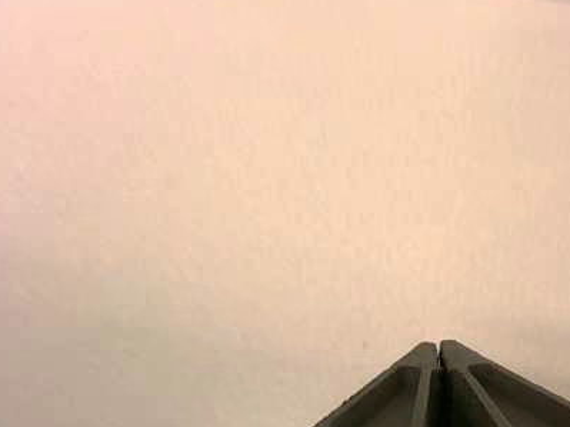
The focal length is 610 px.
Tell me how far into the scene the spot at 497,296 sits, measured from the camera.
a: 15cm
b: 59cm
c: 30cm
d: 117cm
c: 30cm
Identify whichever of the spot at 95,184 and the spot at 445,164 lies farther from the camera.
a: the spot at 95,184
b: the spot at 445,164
a: the spot at 95,184
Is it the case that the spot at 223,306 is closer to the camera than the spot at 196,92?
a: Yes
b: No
a: Yes
